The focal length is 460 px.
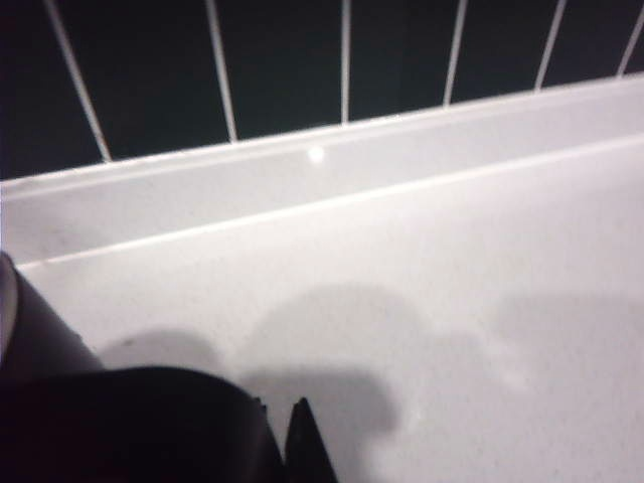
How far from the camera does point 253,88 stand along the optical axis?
0.28 metres

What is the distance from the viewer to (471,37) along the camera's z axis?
0.31 m

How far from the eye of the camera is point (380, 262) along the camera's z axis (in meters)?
0.29

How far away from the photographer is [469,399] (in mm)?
219

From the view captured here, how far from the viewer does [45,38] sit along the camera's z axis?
23.4 centimetres

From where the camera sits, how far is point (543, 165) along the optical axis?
0.37 m

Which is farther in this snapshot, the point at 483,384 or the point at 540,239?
the point at 540,239

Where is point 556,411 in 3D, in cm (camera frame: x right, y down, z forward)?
(10.6, 7.9, 21.3)

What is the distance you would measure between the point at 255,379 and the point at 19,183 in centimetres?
18.4

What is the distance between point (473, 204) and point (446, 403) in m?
0.16

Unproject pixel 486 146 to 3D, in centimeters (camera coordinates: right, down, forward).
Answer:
(12.1, -7.1, 35.0)

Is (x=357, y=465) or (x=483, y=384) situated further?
(x=483, y=384)

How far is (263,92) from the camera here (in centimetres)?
28.6

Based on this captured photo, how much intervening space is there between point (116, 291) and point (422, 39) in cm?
24.8

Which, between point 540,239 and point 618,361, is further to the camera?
point 540,239

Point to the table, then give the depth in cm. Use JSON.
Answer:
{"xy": [454, 303], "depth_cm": 26.4}

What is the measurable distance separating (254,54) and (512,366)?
224mm

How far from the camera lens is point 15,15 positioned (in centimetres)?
22.3
